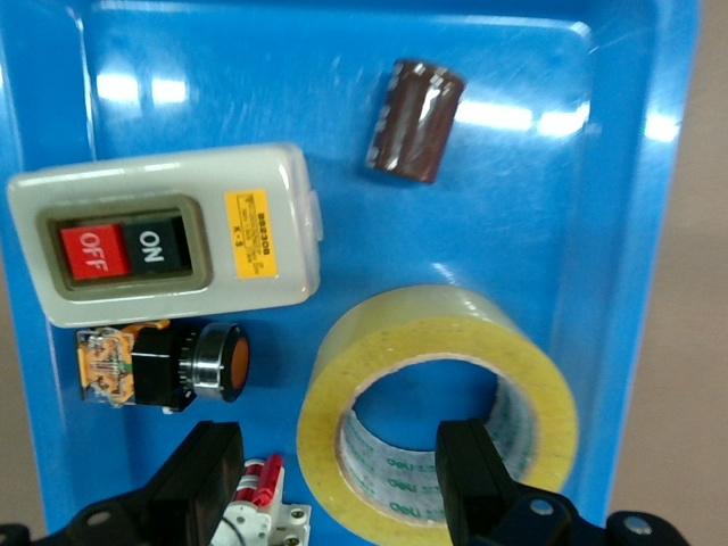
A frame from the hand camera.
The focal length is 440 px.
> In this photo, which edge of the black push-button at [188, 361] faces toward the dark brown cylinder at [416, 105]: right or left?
right
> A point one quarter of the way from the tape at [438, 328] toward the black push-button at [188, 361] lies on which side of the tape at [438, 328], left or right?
left
